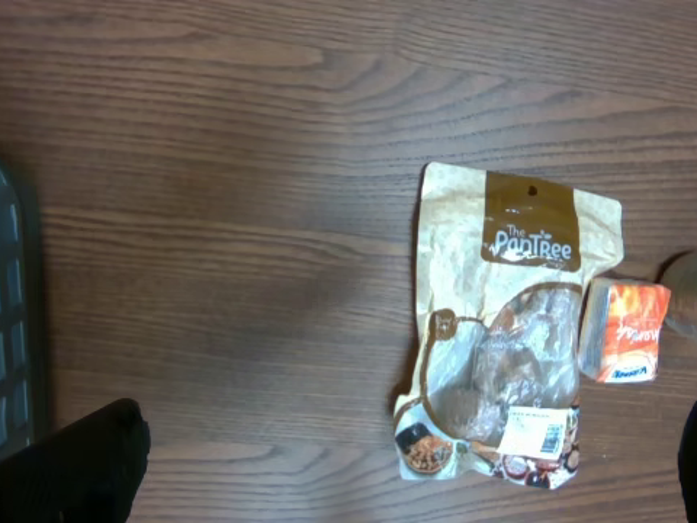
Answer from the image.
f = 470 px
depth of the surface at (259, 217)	33.1 centimetres.
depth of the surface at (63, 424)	34.9 centimetres.
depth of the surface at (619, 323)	31.9 centimetres.
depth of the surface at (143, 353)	34.2 centimetres.
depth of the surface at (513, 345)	32.5 centimetres.
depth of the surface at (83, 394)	34.5 centimetres.
